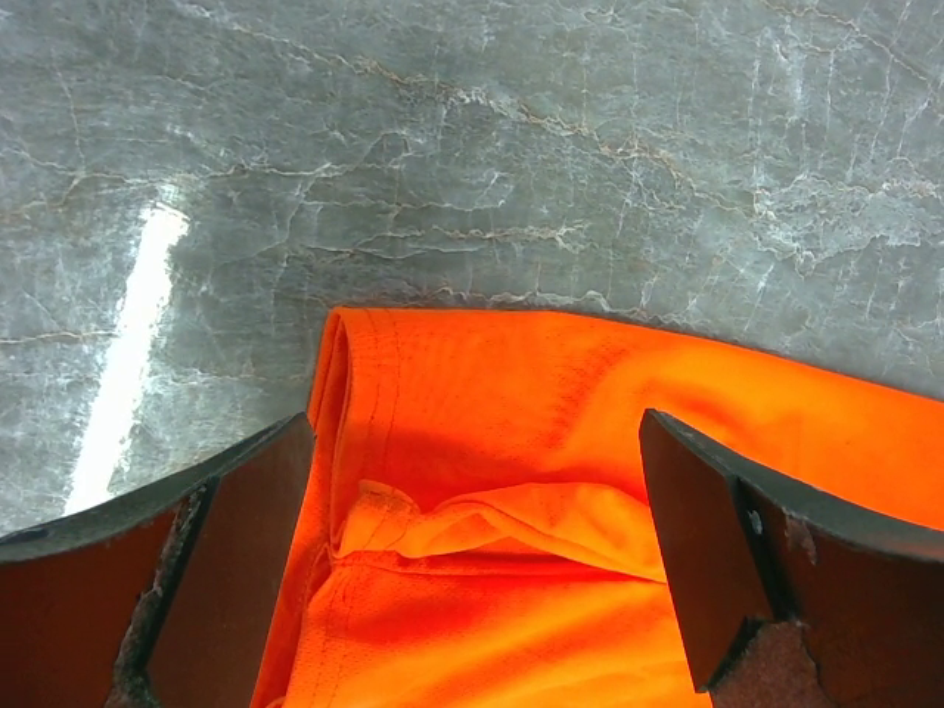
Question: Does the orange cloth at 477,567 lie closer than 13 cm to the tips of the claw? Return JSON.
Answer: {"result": true}

